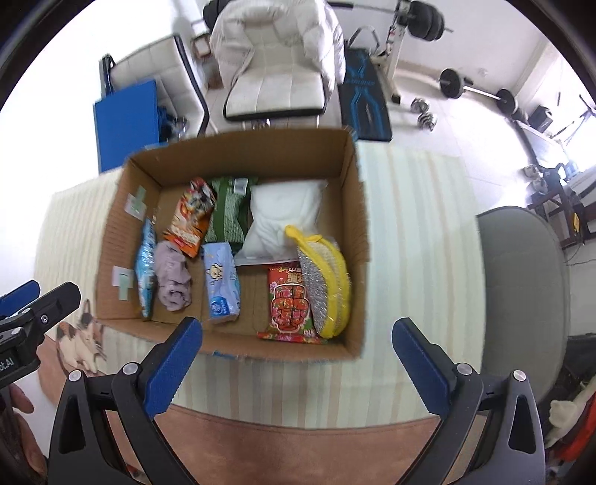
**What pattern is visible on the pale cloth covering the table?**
Stripes

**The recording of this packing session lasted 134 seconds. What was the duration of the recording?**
134 seconds

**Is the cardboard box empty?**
No, the cardboard box contains several items.

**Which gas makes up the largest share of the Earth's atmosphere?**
Nitrogen

**camera to the light blue tissue pack @ (220,287) distance pls
I need it in centimetres.**
approx. 28.4 centimetres

**Is the distance from the camera to the spot at pixel (176,359) greater than the distance to the spot @ (328,283)? Yes or no?**
no

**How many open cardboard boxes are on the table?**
One

**Where along the depth axis is the spot at pixel (189,124), counting from the camera? I need it in centimetres.**
approx. 80.5 centimetres

